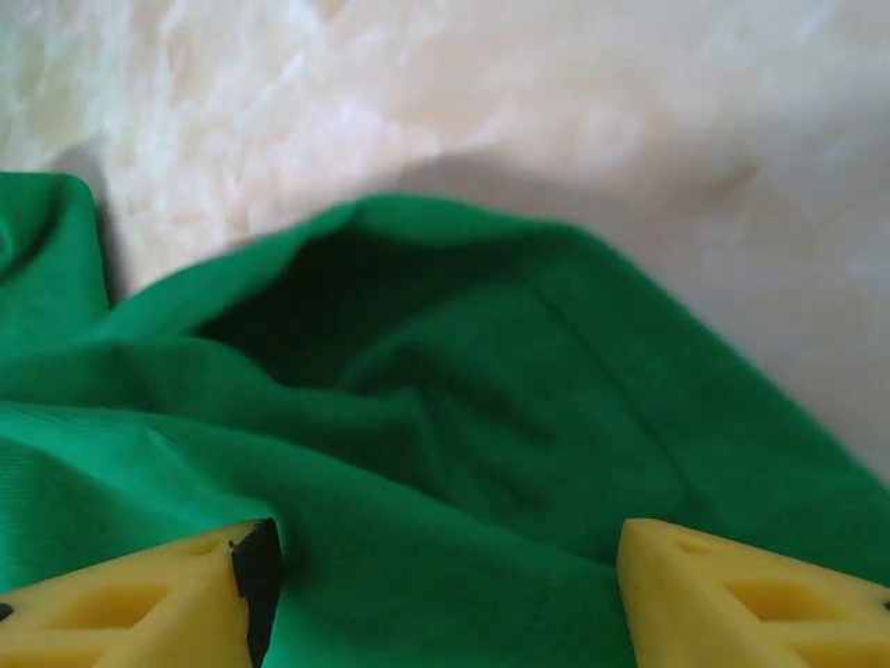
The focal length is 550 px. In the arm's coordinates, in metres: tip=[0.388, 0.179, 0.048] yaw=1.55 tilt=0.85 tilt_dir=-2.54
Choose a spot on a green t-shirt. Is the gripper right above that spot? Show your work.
Green t-shirt: at (449, 388)
Spot straight below the gripper: (454, 545)
Gap right in the picture ≈ -0.016 m
Gap up in the picture ≈ 0.031 m
Picture right, in the arm's axes = (cos(yaw), sin(yaw)) = (cos(1.55), sin(1.55)) = (0.021, 1.000)
Picture up, in the arm's axes = (-sin(yaw), cos(yaw)) = (-1.000, 0.021)
Move = gap right × picture right + gap up × picture up = -0.016 × (0.021, 1.000) + 0.031 × (-1.000, 0.021) = (-0.031, -0.015) m
New position = tip + move = (0.388, 0.179) + (-0.031, -0.015) = (0.357, 0.164) m
Distance to move = √((-0.031)² + (-0.015)²) = 0.034 m
Lined up (within 0.02 m)? 0.034 ≥ 0.02, so no
